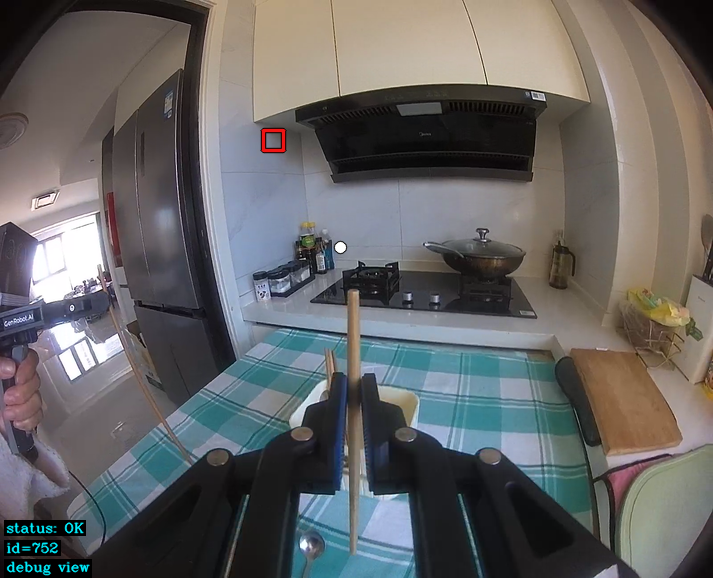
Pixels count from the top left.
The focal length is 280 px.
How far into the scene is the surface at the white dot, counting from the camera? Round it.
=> Around 136 centimeters.
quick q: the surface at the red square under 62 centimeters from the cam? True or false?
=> False.
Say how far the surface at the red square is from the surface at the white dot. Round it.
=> Around 63 centimeters.
